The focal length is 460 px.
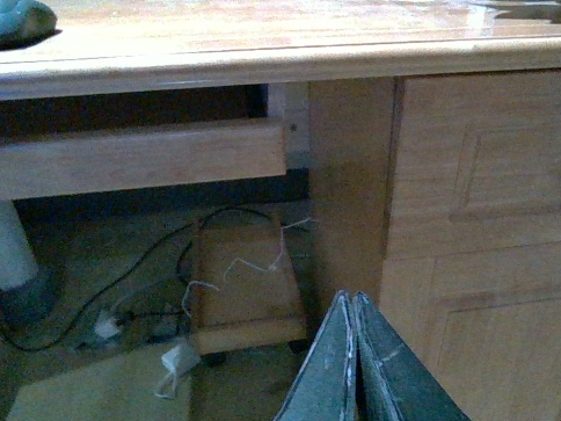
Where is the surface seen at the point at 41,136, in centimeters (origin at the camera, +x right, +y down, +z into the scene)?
(-18.5, -5.8, 36.6)

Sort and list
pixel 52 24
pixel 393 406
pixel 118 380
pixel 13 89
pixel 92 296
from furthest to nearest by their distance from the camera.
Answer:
1. pixel 92 296
2. pixel 118 380
3. pixel 52 24
4. pixel 13 89
5. pixel 393 406

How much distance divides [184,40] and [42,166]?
0.152 meters

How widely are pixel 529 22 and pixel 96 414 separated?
1.050m

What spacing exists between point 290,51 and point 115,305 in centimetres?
111.7

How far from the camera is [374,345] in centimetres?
8.1

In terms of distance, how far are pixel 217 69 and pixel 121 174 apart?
0.388 ft

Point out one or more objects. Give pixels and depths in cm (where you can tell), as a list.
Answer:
- mouse (0,17): 36.7 cm
- low wooden trolley (242,294)
- keyboard tray (114,160): 37.7 cm

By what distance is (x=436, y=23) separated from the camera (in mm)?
433

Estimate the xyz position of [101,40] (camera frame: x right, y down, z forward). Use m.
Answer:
(-0.153, -0.146, 0.402)

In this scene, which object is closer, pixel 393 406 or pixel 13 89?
pixel 393 406

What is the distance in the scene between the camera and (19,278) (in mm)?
1231

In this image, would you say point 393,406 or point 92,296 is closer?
point 393,406

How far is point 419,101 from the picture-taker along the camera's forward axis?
1.281ft

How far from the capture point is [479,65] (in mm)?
368

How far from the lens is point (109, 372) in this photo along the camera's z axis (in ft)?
3.600

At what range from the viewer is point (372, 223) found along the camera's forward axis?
1.714 feet

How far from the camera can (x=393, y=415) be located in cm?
6.7
